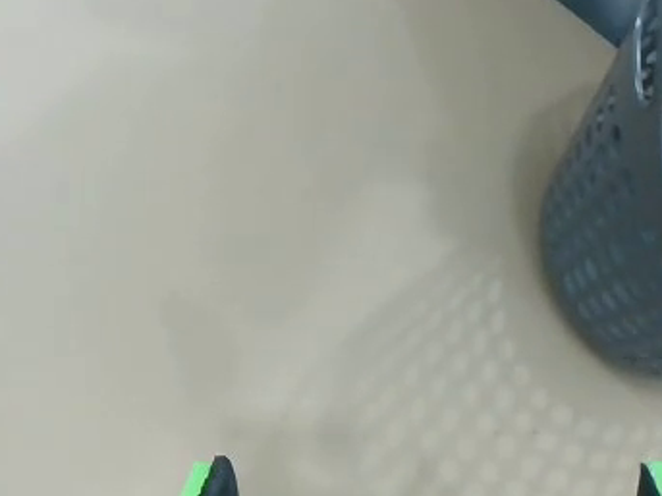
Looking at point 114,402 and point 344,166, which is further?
point 344,166

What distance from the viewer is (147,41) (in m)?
0.50

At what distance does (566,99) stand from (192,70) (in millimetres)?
284

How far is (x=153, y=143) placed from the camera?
476 millimetres

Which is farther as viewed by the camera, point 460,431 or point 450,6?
point 450,6

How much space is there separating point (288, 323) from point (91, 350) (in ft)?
0.43

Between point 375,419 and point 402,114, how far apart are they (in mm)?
215

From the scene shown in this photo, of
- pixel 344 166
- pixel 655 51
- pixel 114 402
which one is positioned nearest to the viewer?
pixel 655 51

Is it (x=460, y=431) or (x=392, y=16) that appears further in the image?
(x=392, y=16)

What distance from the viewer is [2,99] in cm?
47.9

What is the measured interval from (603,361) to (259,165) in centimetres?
27.3

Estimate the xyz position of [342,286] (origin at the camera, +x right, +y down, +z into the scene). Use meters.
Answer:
(0.007, 0.025, 0.456)

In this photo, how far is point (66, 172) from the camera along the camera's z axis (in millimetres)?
465

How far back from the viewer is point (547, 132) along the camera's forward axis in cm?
50.2

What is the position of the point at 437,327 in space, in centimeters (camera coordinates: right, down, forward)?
(6.9, 5.2, 45.2)

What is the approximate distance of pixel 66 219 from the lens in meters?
0.46

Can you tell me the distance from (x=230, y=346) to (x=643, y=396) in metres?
0.28

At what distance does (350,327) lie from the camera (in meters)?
0.45

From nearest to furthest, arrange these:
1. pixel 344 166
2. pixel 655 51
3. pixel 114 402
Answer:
1. pixel 655 51
2. pixel 114 402
3. pixel 344 166

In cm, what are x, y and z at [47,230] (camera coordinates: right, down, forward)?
(-19.5, -1.3, 45.3)

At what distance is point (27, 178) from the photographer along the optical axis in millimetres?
462

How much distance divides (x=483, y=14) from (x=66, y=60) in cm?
32.5

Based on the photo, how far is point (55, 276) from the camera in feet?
1.46
